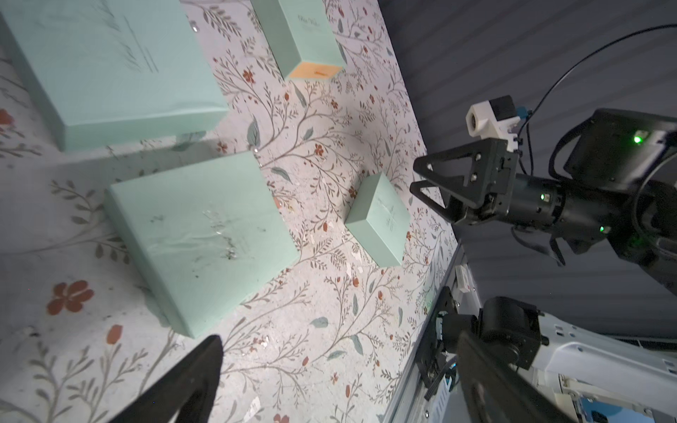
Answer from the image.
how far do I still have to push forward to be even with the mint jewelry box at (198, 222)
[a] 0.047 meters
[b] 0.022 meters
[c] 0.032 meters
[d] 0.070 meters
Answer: [d]
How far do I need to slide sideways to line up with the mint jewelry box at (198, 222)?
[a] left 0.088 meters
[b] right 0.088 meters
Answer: [a]
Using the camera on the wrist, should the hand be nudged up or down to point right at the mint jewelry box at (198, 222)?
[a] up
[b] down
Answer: [a]
